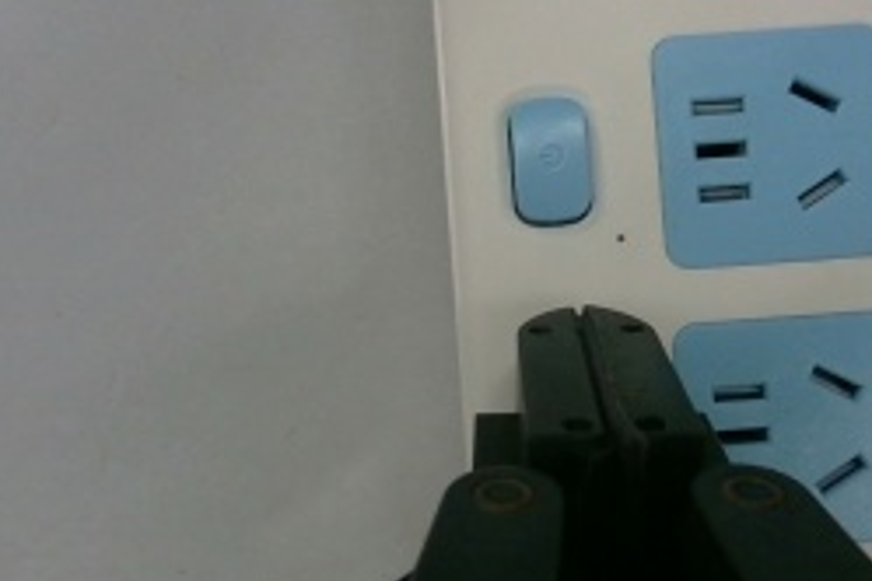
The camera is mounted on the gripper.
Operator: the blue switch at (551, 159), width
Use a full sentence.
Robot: The true width of the blue switch at (551, 159) is 1.1 centimetres.
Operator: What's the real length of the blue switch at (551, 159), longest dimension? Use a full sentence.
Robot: From one end to the other, the blue switch at (551, 159) is roughly 1.8 centimetres.
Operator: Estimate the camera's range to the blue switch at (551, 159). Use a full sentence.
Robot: The distance from the camera to the blue switch at (551, 159) is 11.2 centimetres.
